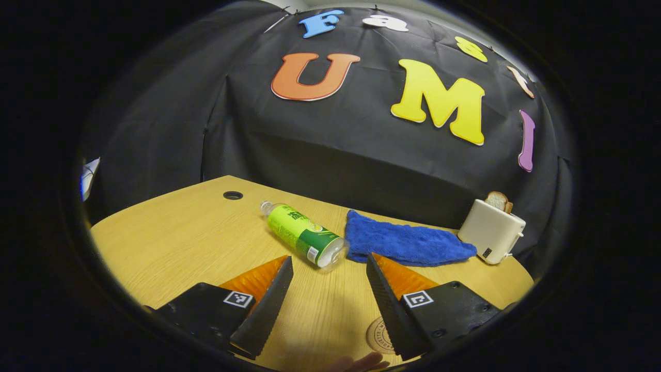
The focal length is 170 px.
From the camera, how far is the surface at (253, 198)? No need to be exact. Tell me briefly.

Maybe 39 centimeters.

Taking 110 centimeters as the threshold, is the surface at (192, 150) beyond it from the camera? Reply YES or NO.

NO

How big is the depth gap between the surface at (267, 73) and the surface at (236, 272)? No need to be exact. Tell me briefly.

Close to 28 centimeters.

